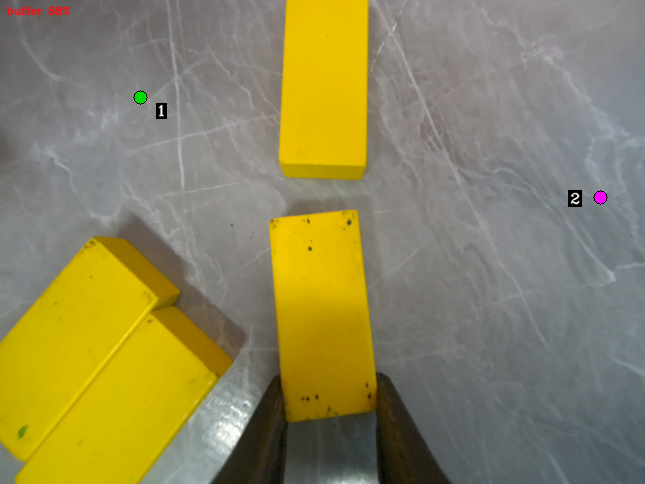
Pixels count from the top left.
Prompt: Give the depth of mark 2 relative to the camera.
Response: Roughly 0.105 m.

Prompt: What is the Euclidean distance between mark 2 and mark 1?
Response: Best guess: 0.191 m.

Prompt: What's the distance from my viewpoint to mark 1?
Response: About 0.112 m from the camera.

